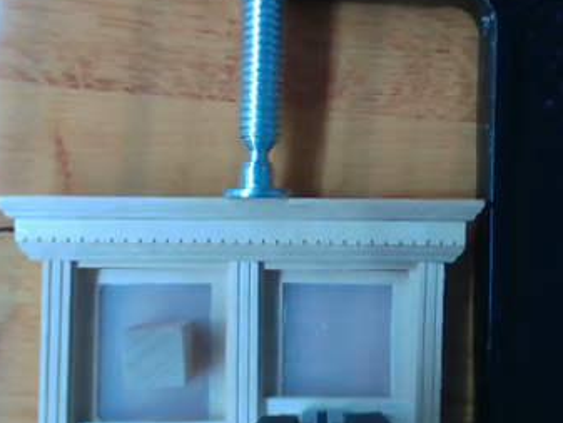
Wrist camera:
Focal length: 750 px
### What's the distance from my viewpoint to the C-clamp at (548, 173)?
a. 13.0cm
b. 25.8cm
b

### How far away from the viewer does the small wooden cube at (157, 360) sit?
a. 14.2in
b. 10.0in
b

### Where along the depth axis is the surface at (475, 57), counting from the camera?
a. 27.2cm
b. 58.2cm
a

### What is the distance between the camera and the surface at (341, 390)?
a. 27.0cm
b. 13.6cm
a

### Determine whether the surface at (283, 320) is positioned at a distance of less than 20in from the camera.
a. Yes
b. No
a

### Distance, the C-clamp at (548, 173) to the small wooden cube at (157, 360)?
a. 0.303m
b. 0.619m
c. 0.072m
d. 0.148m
d

